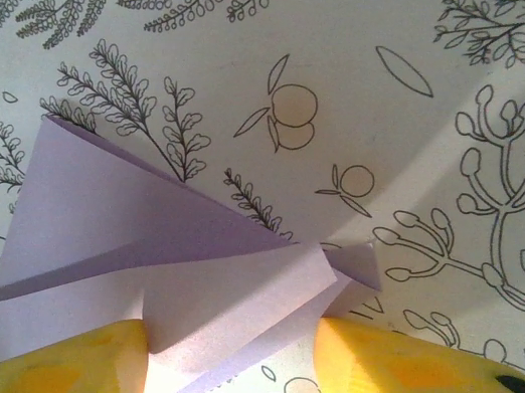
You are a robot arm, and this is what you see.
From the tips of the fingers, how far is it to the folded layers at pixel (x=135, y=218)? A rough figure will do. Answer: 4 cm from the fingertips.
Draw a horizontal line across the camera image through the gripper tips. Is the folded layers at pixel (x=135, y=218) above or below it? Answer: In the camera image, the folded layers at pixel (x=135, y=218) is above the gripper tips.
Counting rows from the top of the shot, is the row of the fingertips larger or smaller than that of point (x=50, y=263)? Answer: The row number is larger for the fingertips.
